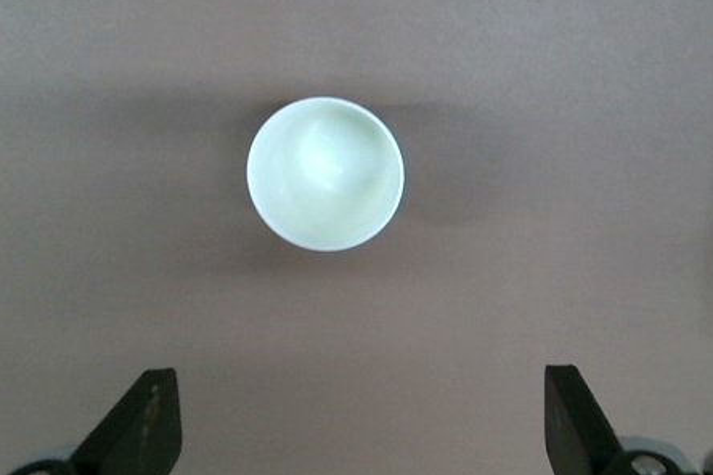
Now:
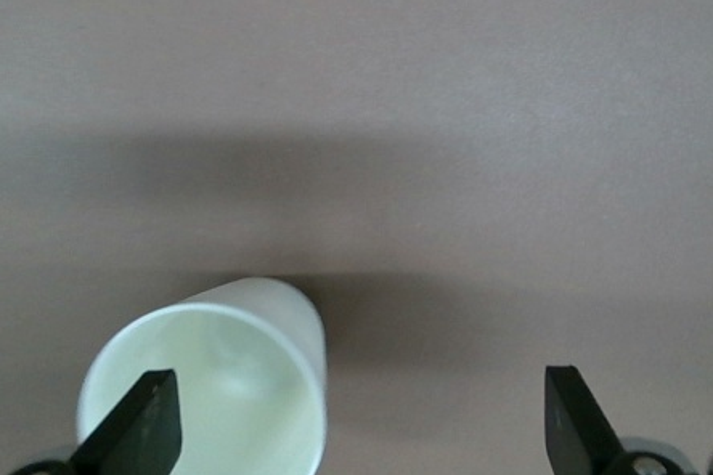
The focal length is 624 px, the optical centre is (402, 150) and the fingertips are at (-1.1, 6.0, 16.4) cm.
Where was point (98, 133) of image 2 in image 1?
[221, 4]
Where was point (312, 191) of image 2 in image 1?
[379, 44]
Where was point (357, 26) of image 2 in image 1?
out of view
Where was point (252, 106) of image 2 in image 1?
out of view
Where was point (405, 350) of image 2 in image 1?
[448, 157]
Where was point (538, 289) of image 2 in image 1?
[544, 116]
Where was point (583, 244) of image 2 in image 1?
[578, 82]
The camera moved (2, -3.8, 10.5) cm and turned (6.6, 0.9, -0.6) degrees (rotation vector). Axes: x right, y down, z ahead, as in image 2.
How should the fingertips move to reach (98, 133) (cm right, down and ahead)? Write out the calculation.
Same point in image 1: (221, 4)
Lens distortion: small
Corrected for the turn = (221, 4) rotated by (-6.6, -0.9, 0.6) degrees = (215, 76)
Disparity in x = 215 − 98 = 117 px
Pixels from centre = 215 − 402 = -187 px
Depth = (focal length × move right − pixels from centre × move ahead) ÷ disparity = (624 × 2 − (-187) × 10.5) ÷ 117 = (1248 − (-1963.5)) ÷ 117 = 3211.5 ÷ 117 = 27.4 cm
Right of the camera = (x − centre x) × depth ÷ focal length = (98 − 402) × 27.4 ÷ 624 = -13.3 cm
Down from the camera = (y − centre y) × depth ÷ focal length = (133 − 150) × 27.4 ÷ 624 = -0.7 cm
From the fingertips = (right, down, depth) − fingertips = (-13.3, -0.7, 27.4) − (-1.1, 6.0, 16.4) = (-12.2, -6.7, 11.0) cm
Between the fingers? no
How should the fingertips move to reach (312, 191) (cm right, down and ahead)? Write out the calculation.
Same point in image 1: (379, 44)
Lens distortion: small
Corrected for the turn = (379, 44) rotated by (-6.6, -0.9, 0.6) degrees = (370, 117)
Disparity in y = 117 − 191 = -74 px
Pixels from centre = 117 − 150 = -33 px
Depth = (focal length × move down − pixels from centre × move ahead) ÷ disparity = (624 × (-3.8) − (-33) × 10.5) ÷ (-74) = (-2371.2 − (-346.5)) ÷ (-74) = -2024.7 ÷ (-74) = 27.4 cm
Right of the camera = (x − centre x) × depth ÷ focal length = (312 − 402) × 27.4 ÷ 624 = -4.0 cm
Down from the camera = (y − centre y) × depth ÷ focal length = (191 − 150) × 27.4 ÷ 624 = 1.8 cm
From the fingertips = (right, down, depth) − fingertips = (-4.0, 1.8, 27.4) − (-1.1, 6.0, 16.4) = (-2.9, -4.2, 11.0) cm
Between the fingers? no
